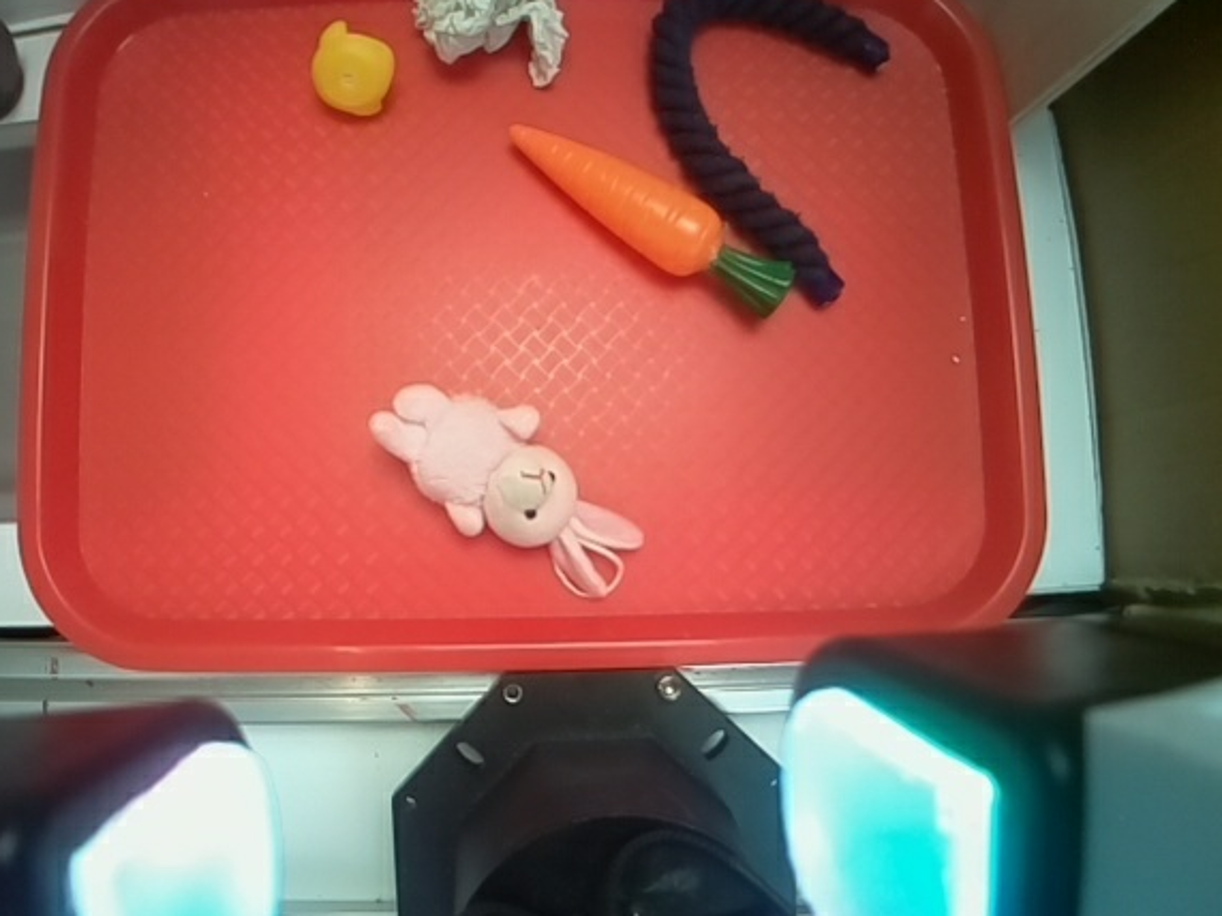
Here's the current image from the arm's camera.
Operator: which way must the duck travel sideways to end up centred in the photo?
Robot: right
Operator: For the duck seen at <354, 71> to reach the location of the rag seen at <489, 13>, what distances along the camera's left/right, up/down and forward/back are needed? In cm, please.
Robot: right: 5.4 / up: 1.7 / back: 0.9
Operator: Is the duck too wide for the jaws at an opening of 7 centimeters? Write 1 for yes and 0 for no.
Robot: 0
